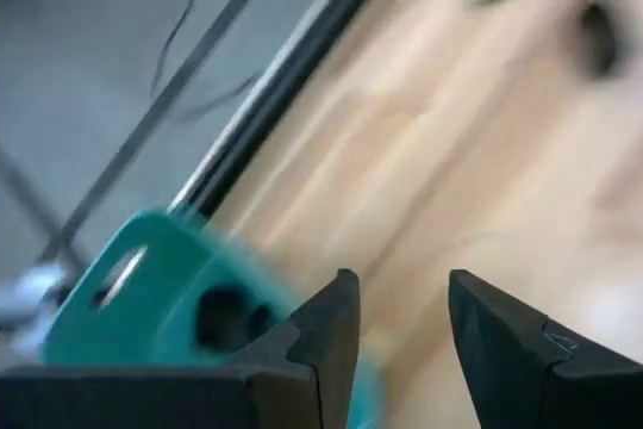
> vertical offset of the teal basket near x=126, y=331 from the tool axis in the tool frame, in cm? Just the number. Positive means down.
+12.1
> How much lateral travel brings the tool tip in line with the teal basket, in cm? Just the number. Use signs: + is right.
-19.2
> What distance along the pointing axis separates the jaws from the teal basket, in cm? Just the number.
14.1
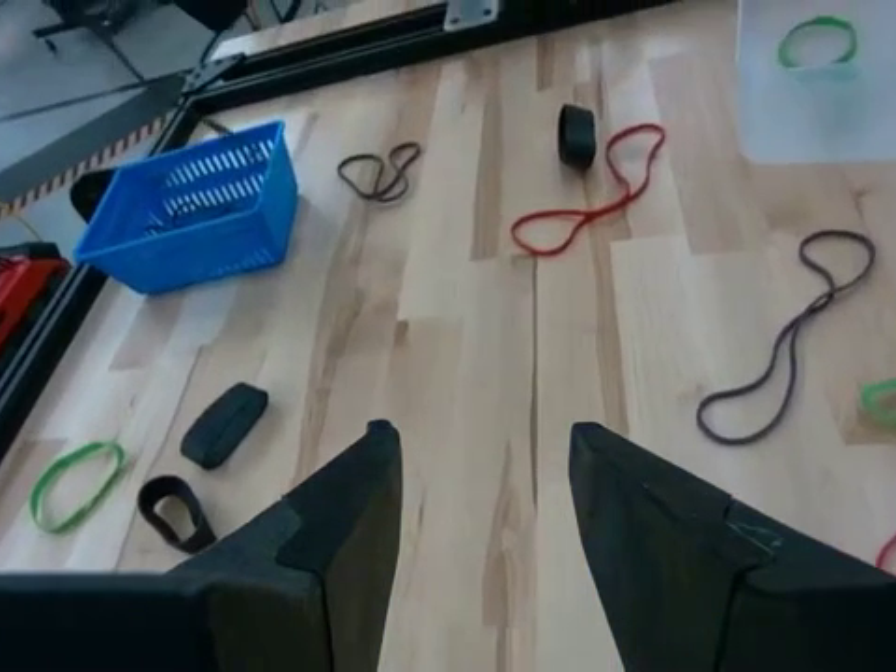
> How much lateral travel brings the tool tip in line with the blue basket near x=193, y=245, in cm? Just the number. Use signs: + is right.
-17.9
> What distance along the pointing axis separates the jaws from the blue basket, in cm? Just the number.
32.2
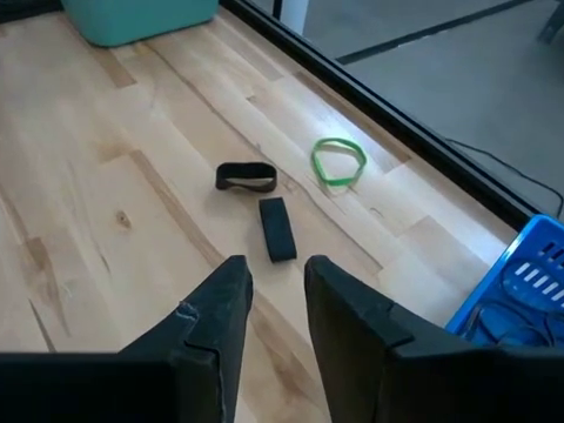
> How much lateral travel brings the tool tip in line with the blue basket near x=562, y=275, in cm? Just the number. Count right as positive.
+21.7
> What distance along the pointing axis separates the jaws from the blue basket near x=562, y=275, in cm? Just the number.
14.3
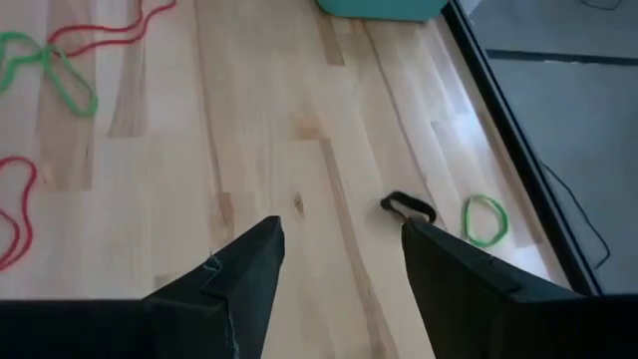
> How much lateral travel brings the tool tip in line with the teal basket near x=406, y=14, in cm? Just the number. Count right as positive.
+10.9
> What distance along the pointing axis separates the jaws from the teal basket, in cm? Just the number.
38.9
